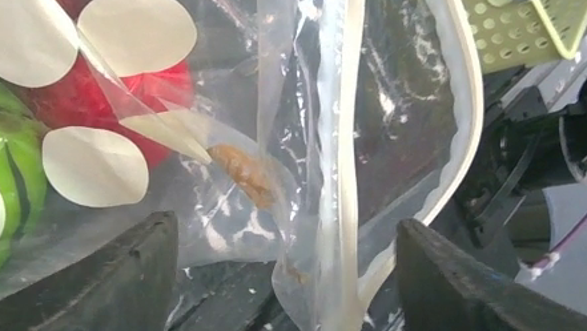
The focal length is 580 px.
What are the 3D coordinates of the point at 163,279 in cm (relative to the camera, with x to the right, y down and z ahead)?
(-3.2, 2.8, 14.1)

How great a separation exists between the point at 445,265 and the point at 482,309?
21 mm

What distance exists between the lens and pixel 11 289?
17.7 cm

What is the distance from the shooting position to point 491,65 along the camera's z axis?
482 millimetres

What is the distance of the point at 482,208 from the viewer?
46.3cm

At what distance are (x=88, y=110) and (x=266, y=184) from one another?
0.157 feet

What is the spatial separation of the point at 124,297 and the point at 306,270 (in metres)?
0.048

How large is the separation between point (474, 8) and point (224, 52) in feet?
1.186

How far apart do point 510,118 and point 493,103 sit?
22mm

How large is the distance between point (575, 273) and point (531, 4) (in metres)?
0.287

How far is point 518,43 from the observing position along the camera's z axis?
0.451 metres

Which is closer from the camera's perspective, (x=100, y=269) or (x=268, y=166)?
(x=100, y=269)

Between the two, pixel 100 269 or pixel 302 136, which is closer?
pixel 100 269

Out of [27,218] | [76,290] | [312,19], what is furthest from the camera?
[27,218]

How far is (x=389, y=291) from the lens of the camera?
0.386 meters

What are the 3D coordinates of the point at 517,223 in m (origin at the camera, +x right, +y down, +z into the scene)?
(0.197, 0.051, 0.507)

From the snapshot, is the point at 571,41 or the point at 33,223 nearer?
the point at 33,223

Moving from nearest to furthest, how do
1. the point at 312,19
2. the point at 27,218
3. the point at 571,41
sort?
the point at 312,19 → the point at 27,218 → the point at 571,41

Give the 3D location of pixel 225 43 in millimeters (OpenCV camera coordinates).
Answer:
(-17, -31, 144)

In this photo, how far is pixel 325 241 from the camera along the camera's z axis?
136 mm

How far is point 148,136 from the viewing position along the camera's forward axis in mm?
150

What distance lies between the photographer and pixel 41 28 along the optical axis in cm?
12.8

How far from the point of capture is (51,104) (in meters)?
0.140
